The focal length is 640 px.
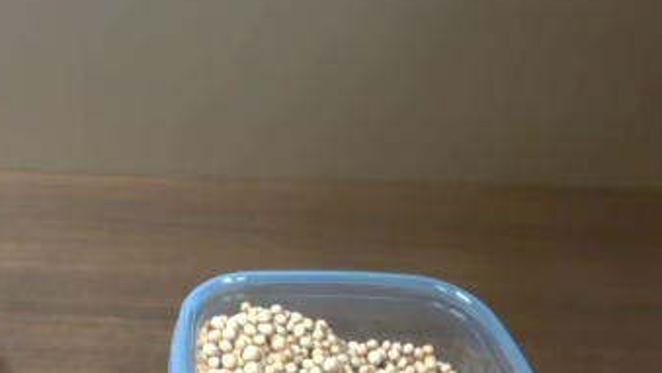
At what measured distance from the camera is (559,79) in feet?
2.13

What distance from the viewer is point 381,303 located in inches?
13.89

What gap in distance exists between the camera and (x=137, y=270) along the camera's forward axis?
1.506 feet

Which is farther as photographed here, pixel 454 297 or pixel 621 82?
pixel 621 82

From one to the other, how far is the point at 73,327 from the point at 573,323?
1.123 ft

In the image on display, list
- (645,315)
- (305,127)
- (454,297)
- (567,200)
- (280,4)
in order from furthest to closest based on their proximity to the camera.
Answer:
(567,200)
(305,127)
(280,4)
(645,315)
(454,297)

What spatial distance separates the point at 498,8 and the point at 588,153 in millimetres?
185

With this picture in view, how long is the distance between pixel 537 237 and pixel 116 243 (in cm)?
36.2

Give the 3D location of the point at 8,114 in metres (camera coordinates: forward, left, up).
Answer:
(0.566, 0.308, 0.070)

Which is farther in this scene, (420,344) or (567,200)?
(567,200)

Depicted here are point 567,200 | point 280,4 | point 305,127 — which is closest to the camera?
point 280,4

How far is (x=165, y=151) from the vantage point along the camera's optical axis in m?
0.61

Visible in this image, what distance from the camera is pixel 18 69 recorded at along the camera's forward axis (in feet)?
1.80

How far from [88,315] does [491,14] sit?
441 mm

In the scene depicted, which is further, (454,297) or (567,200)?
(567,200)

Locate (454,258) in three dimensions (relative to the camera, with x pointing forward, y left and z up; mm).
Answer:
(535, -96, -59)

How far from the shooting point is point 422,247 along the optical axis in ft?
1.79

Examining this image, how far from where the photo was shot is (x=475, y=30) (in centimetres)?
61.4

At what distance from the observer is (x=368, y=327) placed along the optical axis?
35.5cm

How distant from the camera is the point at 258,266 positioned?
48.7 cm

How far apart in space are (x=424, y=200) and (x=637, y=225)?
0.19 metres

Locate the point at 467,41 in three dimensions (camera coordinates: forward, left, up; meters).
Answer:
(0.618, -0.123, 0.134)

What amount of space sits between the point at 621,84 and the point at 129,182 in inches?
19.06
